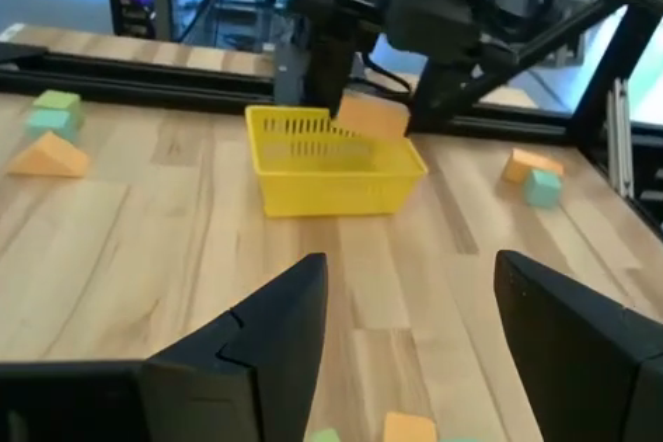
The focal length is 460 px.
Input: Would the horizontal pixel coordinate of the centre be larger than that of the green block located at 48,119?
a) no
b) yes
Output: b
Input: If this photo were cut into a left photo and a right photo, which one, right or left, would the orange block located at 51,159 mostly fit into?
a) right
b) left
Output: b
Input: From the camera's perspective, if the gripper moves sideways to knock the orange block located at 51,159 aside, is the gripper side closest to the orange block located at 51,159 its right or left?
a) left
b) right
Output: a
